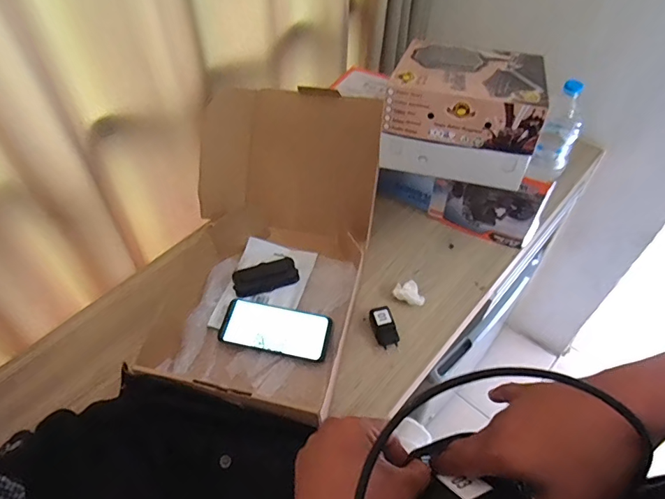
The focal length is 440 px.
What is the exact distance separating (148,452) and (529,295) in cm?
110.8

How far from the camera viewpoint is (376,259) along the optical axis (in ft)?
2.570

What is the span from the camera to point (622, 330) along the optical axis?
6.509 ft

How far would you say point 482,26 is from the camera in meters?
0.902

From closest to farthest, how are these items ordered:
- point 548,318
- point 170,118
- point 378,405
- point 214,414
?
point 214,414, point 378,405, point 170,118, point 548,318

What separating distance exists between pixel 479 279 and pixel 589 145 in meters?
0.460

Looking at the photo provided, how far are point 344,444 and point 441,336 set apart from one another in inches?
17.18

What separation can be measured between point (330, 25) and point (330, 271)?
498mm

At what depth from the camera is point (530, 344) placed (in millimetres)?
1413

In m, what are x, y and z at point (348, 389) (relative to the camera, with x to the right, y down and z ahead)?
(0.025, 0.209, 0.663)

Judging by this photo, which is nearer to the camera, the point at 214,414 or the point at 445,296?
the point at 214,414

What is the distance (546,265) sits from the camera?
3.972ft

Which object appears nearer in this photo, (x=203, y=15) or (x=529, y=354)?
(x=203, y=15)

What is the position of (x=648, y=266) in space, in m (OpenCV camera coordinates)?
(1.270, 0.069, 1.786)

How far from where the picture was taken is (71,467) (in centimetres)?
52.3

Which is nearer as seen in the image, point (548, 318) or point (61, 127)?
point (61, 127)

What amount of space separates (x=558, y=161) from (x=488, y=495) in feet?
2.375

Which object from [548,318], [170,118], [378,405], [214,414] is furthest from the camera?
[548,318]

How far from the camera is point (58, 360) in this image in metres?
0.700

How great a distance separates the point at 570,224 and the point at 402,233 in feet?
1.793

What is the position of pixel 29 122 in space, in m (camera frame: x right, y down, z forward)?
(-0.381, -0.160, 0.560)

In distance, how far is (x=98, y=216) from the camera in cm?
70.3

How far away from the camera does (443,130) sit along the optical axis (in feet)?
2.065
